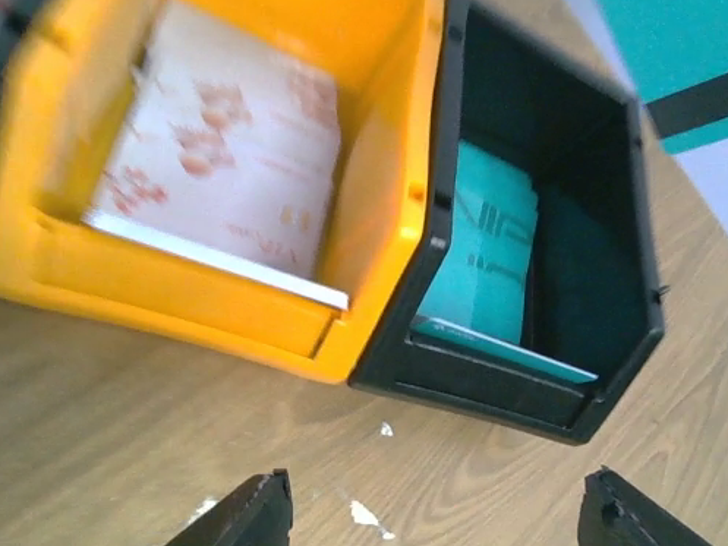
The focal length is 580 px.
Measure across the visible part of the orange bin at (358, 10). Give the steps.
Actual size ≈ 12.4 cm
Edges: (2, 92), (427, 179)
Apparent size = √((427 − 2)² + (179 − 92)²) = 434 px
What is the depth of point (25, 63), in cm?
14.7
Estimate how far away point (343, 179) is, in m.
0.273
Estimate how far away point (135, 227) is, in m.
0.174
